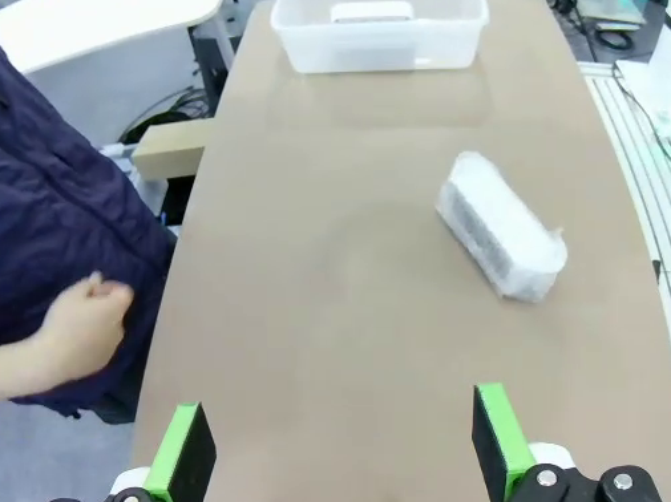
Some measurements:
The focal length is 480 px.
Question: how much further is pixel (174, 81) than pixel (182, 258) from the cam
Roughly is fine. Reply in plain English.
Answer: 174 cm more distance.

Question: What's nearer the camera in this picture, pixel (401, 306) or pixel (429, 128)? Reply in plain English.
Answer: Pixel (401, 306) sits closer.

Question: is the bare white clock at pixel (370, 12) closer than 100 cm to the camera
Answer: yes

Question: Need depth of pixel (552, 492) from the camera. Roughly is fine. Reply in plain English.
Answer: About 8 cm from the camera.

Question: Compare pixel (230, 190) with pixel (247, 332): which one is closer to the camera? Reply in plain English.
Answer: Pixel (247, 332), it seems.

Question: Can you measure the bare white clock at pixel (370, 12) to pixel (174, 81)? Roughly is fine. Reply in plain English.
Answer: I'd say 190 cm.

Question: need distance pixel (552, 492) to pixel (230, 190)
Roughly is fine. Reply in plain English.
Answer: Approximately 60 cm.

